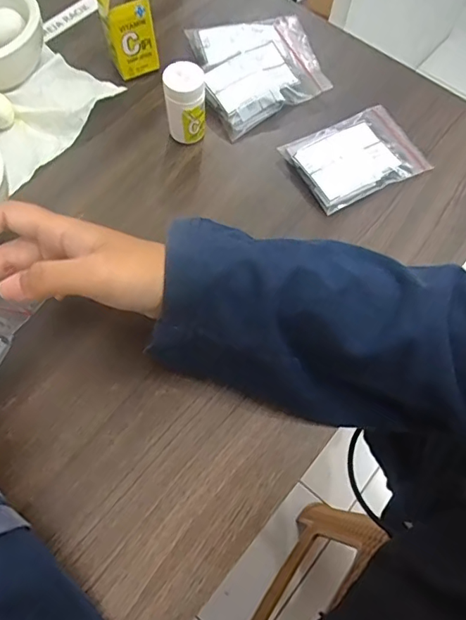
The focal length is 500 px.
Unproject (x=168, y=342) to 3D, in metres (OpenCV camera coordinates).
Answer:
(-0.036, 0.018, 0.277)

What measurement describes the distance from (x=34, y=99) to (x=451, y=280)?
0.341 meters

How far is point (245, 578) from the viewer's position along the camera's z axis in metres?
0.914

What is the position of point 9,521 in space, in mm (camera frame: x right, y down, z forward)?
(-107, 101, 237)

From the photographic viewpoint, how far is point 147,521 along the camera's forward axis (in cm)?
27.8

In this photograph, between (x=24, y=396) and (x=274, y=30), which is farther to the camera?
(x=274, y=30)

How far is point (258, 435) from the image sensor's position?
30.0 cm

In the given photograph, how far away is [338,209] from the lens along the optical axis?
0.360m

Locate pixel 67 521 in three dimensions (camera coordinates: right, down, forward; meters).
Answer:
(-0.092, 0.117, 0.275)

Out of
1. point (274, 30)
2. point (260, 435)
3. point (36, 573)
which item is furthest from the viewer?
point (274, 30)

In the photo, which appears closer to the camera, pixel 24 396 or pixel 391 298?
pixel 391 298

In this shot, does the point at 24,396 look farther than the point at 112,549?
Yes

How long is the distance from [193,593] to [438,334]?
0.190 metres

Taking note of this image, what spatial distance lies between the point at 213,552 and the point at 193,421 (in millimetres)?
73

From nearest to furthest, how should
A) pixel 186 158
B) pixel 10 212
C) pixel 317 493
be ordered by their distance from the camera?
pixel 10 212 < pixel 186 158 < pixel 317 493

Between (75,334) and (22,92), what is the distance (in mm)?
220

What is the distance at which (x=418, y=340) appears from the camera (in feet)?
0.863

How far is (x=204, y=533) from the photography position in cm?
27.7

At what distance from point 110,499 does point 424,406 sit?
0.188m

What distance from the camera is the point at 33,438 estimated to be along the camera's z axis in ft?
0.970

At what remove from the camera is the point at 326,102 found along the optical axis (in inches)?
16.30

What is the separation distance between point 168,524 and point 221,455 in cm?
4.7

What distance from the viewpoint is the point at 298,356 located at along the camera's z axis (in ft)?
0.902
